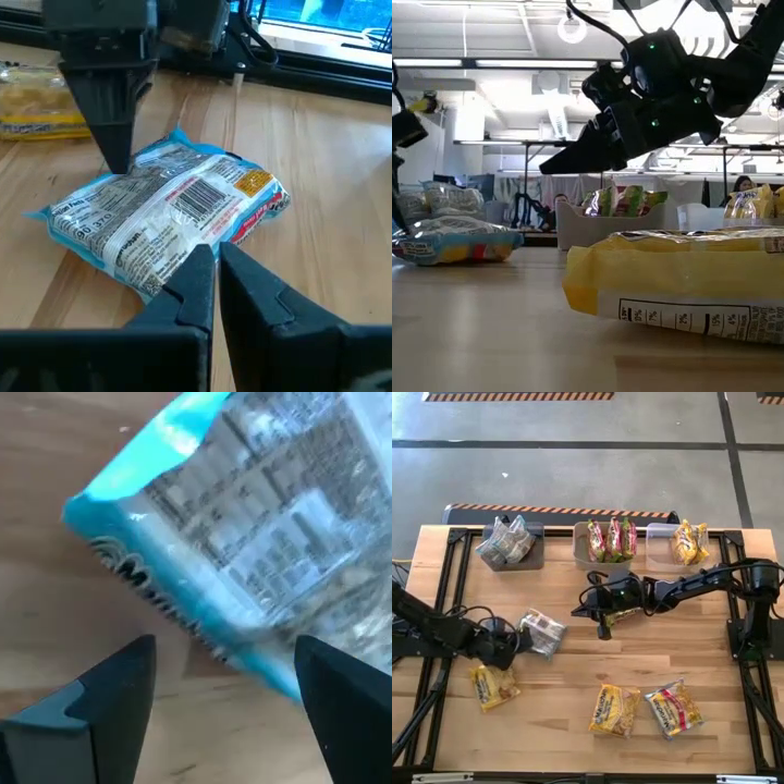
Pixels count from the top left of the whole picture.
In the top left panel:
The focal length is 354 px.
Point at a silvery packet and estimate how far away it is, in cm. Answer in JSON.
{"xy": [160, 212], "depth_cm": 20.6}
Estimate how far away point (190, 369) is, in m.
0.04
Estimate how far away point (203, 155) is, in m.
0.26
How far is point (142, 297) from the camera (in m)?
0.19
